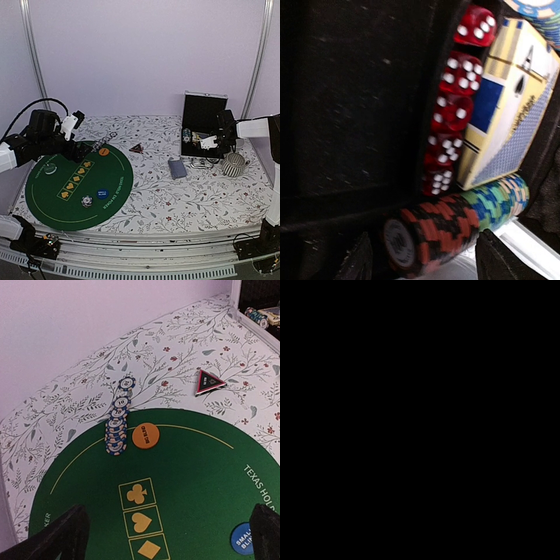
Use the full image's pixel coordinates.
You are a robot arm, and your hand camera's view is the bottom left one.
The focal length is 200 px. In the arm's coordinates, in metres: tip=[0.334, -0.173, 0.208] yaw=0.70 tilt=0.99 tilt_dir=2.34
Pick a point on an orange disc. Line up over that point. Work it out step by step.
Orange disc: at (146, 435)
Spot straight below the gripper: (186, 522)
Gap right in the picture ~ -0.064 m
Gap up in the picture ~ 0.147 m
Picture right, in the arm's axes = (cos(yaw), sin(yaw)) = (cos(0.70), sin(0.70)) = (0.765, 0.644)
Picture up, in the arm's axes = (-sin(yaw), cos(yaw)) = (-0.644, 0.765)
Move = gap right * picture right + gap up * picture up = -0.064 * (0.765, 0.644) + 0.147 * (-0.644, 0.765) = (-0.144, 0.071) m
Goal = tip + move = (0.334, -0.173) + (-0.144, 0.071) = (0.190, -0.102) m
Length of the move = sqrt((-0.144)**2 + 0.071**2) = 0.161 m
Lined up before the move (within 0.02 m)? 0.161 >= 0.02, so no
